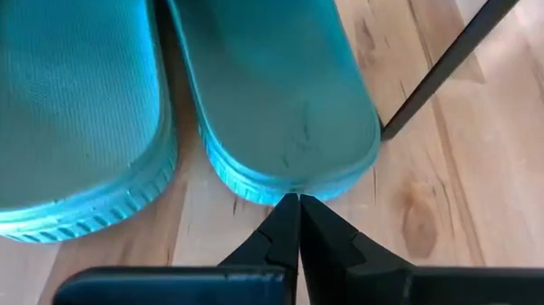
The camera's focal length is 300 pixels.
Prompt: Of the point at 83,242 and the point at 260,54, which one is farther from the camera?
Response: the point at 260,54

Prompt: Roughly how far is the point at 138,117 from the point at 83,242 in the actual scene?
Response: 5.5 centimetres

Prompt: How far off is the point at 266,187 from whoever took this picture?
Response: 11.2 centimetres

Prompt: Which one is farther, camera-wise: the point at 138,117 or the point at 477,125?
Response: the point at 477,125

Prompt: How far would I have to move to get from the point at 477,125 to the point at 266,187 in a straight line?
Response: 14.4 centimetres

